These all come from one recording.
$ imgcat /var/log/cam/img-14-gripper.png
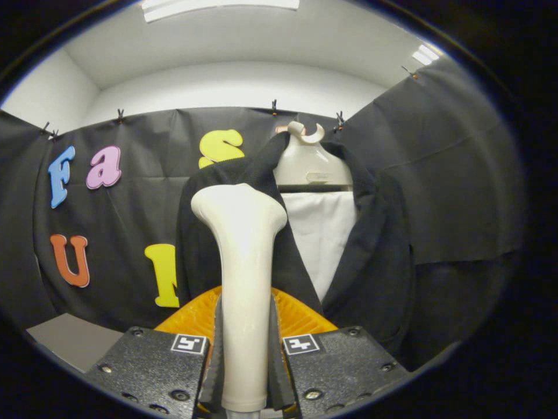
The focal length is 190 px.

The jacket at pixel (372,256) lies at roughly 9.2 inches from the camera.
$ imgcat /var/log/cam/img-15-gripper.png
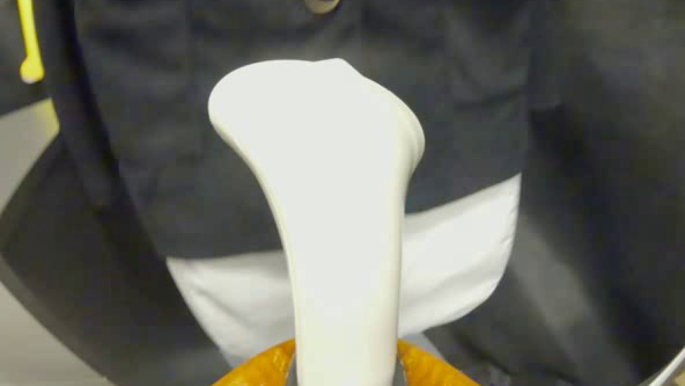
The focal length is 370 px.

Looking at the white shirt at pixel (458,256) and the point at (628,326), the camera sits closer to the white shirt at pixel (458,256).
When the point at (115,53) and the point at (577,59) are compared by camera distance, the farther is the point at (577,59).
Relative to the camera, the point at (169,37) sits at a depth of 7.6 inches.
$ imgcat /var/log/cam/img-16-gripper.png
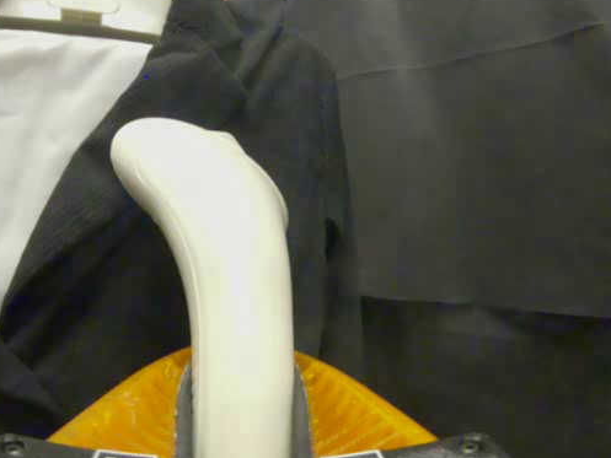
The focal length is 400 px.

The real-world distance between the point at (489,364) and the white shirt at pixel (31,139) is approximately 20.9 inches.
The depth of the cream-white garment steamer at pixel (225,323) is 4.5 inches.
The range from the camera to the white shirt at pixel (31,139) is 6.3 inches.
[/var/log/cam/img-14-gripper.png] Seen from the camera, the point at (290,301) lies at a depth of 4.4 inches.
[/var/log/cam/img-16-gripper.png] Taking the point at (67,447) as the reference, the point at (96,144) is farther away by 4.0 inches.
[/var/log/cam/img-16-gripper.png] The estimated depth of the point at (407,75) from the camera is 20.9 inches.
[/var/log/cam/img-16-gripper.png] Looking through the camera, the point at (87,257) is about 6.4 inches away.
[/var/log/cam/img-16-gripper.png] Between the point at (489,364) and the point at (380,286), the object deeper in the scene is the point at (380,286).
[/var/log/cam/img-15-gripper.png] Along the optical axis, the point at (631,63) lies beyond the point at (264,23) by 7.7 inches.
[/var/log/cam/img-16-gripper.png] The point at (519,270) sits 16.2 inches from the camera.
